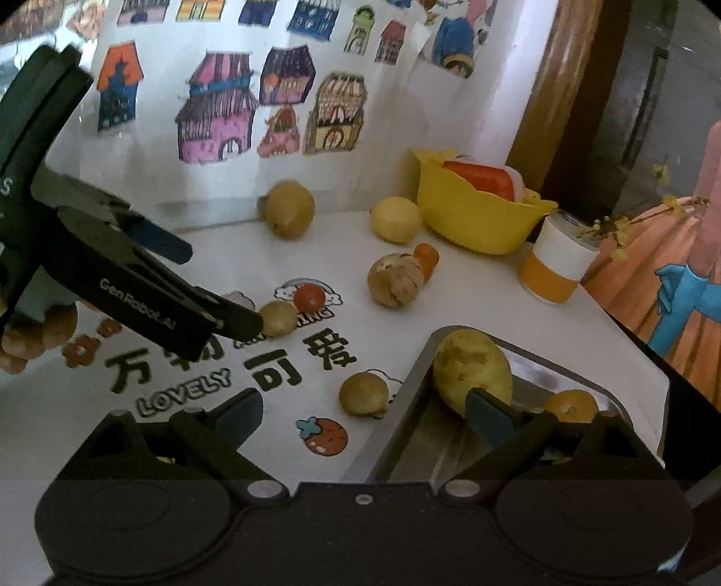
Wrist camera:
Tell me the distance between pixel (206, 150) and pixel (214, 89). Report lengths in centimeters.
My estimate is 6.2cm.
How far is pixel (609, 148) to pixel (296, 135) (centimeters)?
About 63.9cm.
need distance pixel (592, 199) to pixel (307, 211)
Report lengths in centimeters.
About 62.2cm, straight-line.
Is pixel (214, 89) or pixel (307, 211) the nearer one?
Should be pixel (214, 89).
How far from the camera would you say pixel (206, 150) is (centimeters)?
That's 27.0cm.
